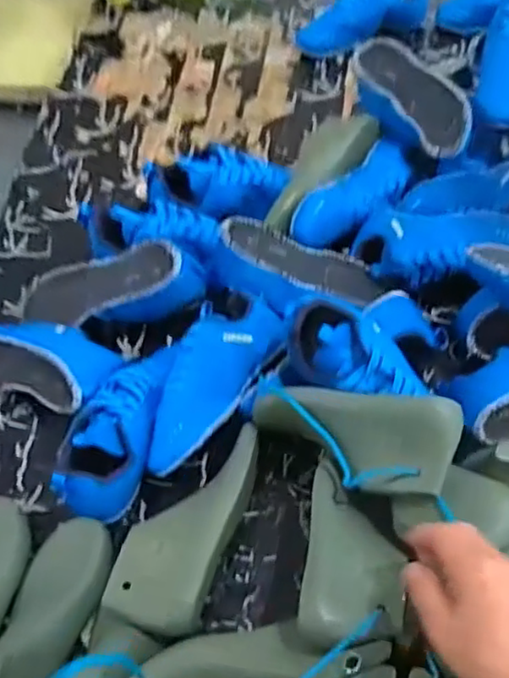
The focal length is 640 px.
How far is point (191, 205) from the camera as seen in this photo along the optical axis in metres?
0.835

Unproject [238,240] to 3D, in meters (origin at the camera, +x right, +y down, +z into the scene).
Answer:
(-0.008, -0.098, 0.745)

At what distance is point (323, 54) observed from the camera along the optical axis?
110.7 centimetres

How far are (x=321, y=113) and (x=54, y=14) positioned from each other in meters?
0.562

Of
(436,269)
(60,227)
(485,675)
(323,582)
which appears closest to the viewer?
(485,675)

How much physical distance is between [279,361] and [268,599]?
23.8 cm

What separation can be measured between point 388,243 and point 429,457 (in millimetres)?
310

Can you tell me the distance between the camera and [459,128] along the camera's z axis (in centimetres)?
76.4

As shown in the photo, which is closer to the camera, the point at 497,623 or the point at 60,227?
the point at 497,623

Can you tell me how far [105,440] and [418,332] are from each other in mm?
324

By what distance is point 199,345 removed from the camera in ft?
2.220

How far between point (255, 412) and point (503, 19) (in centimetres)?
56.6

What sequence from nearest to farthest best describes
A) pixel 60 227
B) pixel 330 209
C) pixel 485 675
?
1. pixel 485 675
2. pixel 330 209
3. pixel 60 227

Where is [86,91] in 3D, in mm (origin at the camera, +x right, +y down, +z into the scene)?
(-230, -349, 1125)

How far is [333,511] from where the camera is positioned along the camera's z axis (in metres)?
0.518

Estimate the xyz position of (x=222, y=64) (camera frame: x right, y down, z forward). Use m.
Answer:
(-0.030, -0.406, 1.127)

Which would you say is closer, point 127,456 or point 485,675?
point 485,675

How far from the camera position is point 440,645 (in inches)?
13.58

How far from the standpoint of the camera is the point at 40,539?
64.2cm

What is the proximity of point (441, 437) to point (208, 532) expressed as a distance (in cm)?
21.5

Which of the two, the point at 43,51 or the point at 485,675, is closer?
the point at 485,675

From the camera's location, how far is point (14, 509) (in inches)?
26.32

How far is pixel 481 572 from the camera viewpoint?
349 mm
